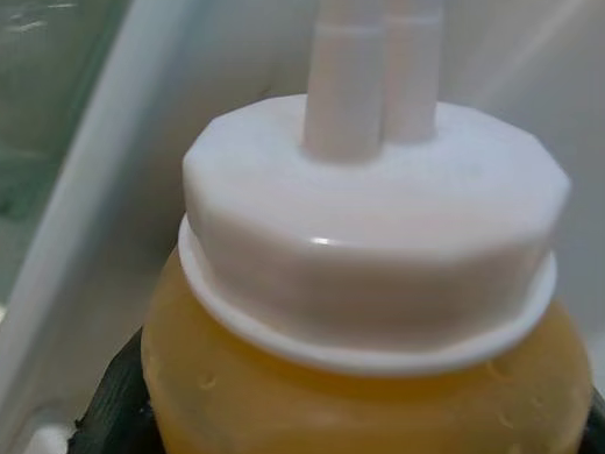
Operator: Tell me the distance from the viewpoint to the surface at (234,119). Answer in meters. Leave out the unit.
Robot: 0.067
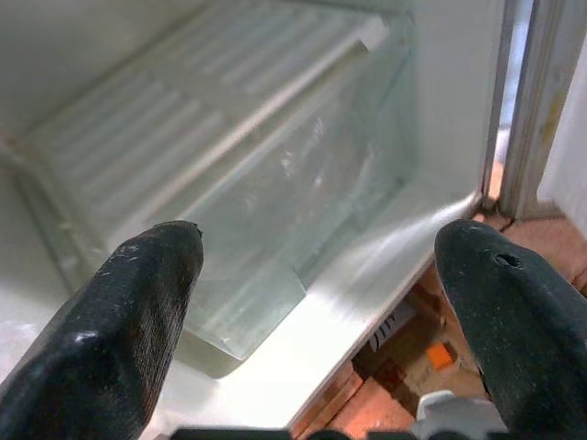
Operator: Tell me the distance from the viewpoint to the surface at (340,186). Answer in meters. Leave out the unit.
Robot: 0.402
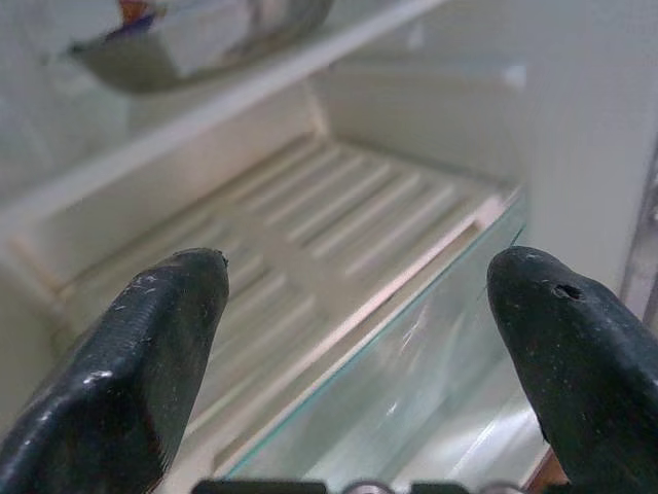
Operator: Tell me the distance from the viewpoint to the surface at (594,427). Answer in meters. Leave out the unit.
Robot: 0.067
